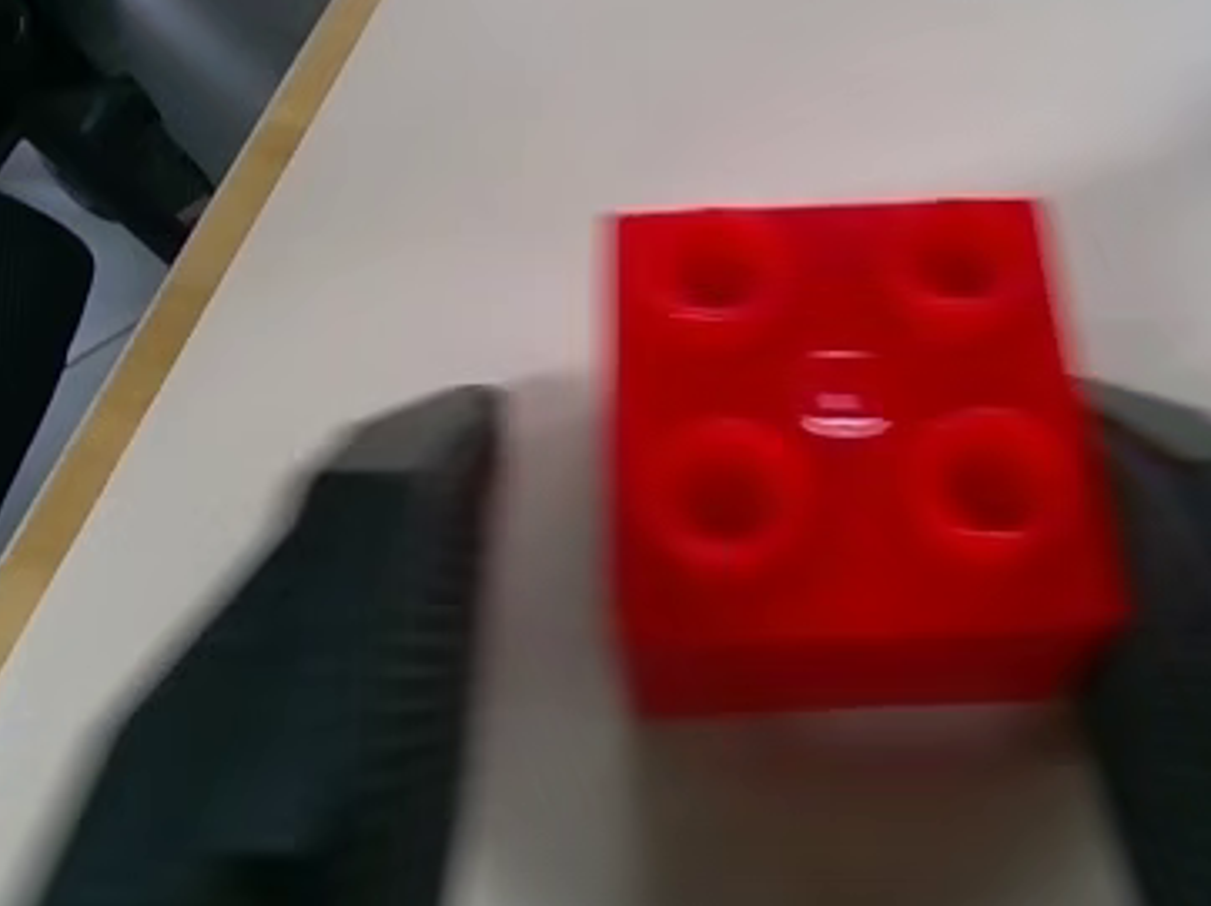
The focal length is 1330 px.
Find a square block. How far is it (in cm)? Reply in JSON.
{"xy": [861, 473], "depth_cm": 8.1}
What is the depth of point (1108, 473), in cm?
8.4
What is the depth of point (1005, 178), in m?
0.117
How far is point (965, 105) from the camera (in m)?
0.122
